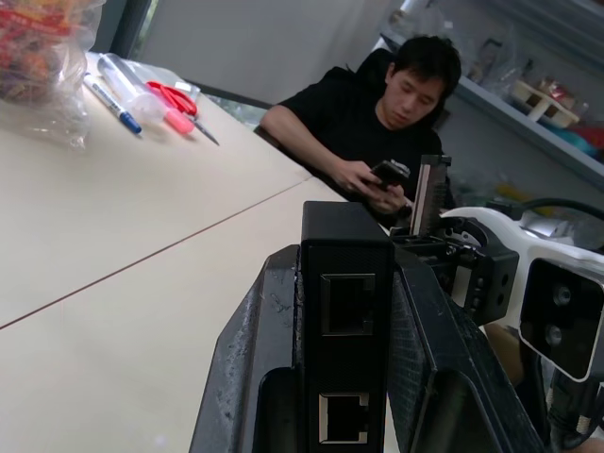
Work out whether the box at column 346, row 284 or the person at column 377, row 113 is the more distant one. person
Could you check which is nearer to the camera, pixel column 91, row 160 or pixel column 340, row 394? pixel column 340, row 394
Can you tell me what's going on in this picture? A dark-haired person in a black top is looking down at a handheld device beside a pale table with pens, scissors and a clear plastic bag on it, with black equipment in the foreground.
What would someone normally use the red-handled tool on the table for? Cutting things like paper
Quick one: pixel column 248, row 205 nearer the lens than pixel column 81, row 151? no
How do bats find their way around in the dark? Many bats make high-pitched sounds and listen for the echoes.
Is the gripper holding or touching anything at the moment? No, it doesn't appear to be holding or touching anything.
